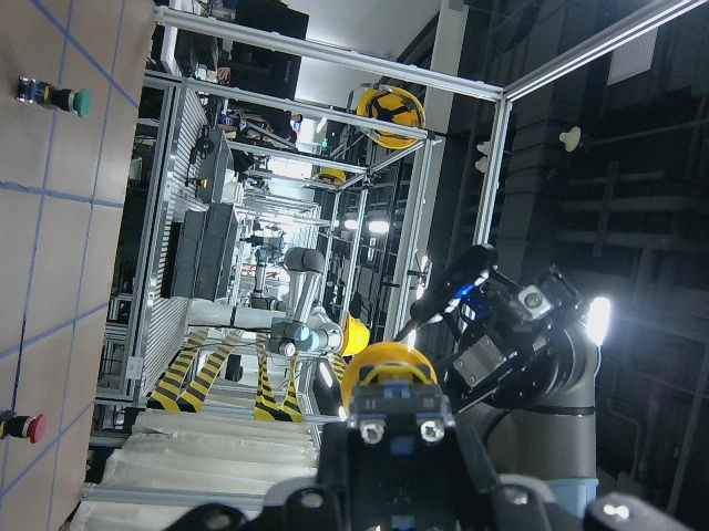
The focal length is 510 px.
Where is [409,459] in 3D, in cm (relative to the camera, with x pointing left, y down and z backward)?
(-1.3, 5.0, -13.4)

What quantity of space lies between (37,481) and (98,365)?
13.18 inches

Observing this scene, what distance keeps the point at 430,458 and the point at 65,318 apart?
1007mm

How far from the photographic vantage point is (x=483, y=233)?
4.653 ft

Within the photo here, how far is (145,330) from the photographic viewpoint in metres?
1.86

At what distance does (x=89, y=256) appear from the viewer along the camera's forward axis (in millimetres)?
1049

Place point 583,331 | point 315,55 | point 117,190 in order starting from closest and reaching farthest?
1. point 583,331
2. point 117,190
3. point 315,55

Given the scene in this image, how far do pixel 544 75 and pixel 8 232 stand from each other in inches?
43.33

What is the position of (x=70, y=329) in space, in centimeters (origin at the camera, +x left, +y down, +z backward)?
(56.2, 12.1, -100.3)

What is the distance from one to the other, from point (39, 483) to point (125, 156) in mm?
706

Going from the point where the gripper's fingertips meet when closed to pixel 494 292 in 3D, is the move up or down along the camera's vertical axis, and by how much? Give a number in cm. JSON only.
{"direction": "up", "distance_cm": 4.0}

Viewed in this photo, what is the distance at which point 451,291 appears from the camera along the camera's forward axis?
0.40 meters

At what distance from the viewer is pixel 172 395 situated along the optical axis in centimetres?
196.4

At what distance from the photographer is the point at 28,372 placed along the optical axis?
827 mm

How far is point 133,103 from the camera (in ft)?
3.89

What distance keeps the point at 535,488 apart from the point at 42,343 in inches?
37.58

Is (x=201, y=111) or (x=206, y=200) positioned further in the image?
(x=206, y=200)

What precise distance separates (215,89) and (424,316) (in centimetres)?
169.1

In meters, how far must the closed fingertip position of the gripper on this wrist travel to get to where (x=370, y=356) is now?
0.04

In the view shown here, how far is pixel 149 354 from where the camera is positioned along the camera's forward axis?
6.324ft

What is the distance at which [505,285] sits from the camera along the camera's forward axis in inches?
15.24

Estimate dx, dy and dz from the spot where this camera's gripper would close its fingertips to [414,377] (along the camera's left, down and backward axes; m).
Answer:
(-0.006, -0.021, -0.009)

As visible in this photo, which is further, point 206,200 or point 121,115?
point 206,200

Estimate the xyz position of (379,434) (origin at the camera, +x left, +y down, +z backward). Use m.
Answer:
(-0.006, 0.044, -0.134)

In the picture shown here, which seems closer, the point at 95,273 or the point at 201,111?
the point at 95,273

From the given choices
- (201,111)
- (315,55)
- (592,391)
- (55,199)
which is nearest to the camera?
(592,391)

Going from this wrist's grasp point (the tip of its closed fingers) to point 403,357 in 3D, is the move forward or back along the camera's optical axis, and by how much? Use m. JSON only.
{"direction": "forward", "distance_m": 0.028}
